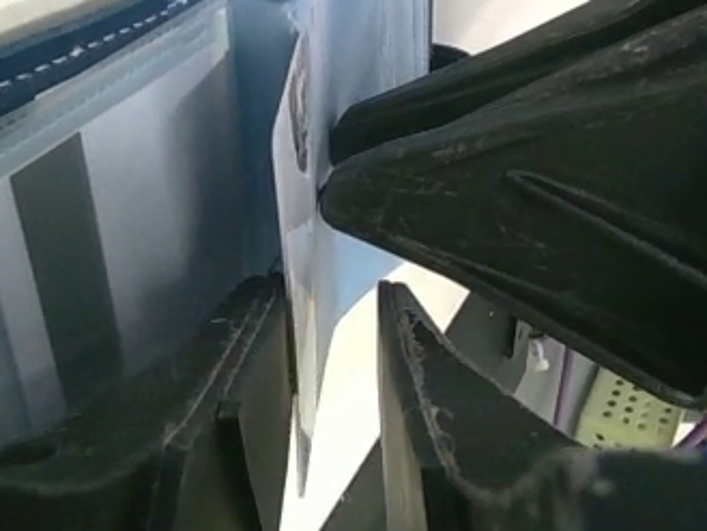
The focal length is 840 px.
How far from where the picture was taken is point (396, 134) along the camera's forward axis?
178mm

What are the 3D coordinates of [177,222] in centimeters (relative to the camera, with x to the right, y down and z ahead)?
(-2.9, -0.7, 13.7)

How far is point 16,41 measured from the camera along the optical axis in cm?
10.6

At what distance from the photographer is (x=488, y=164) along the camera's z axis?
15.6 cm

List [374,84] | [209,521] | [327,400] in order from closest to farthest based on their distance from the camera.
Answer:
[209,521]
[374,84]
[327,400]

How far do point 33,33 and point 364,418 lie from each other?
18.4cm

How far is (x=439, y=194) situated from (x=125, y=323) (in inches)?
2.51

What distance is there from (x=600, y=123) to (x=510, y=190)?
2.1 cm

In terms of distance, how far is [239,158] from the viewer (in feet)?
0.49

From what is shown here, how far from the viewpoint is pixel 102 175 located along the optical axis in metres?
0.12

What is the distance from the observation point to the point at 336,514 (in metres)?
0.27

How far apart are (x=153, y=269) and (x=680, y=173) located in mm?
94

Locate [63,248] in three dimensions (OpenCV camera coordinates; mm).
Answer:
(-39, -2, 113)

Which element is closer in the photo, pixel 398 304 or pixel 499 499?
pixel 499 499

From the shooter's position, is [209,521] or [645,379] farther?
[645,379]

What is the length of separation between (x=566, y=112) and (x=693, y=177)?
2.6cm

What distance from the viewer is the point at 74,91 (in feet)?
0.37

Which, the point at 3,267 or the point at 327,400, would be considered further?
the point at 327,400

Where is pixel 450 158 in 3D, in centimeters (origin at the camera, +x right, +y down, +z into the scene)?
(1.8, -2.0, 15.7)

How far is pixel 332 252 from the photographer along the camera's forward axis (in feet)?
0.61

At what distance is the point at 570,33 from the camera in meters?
0.17

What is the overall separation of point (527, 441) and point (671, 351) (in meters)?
0.09

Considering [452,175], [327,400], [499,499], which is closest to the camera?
[499,499]
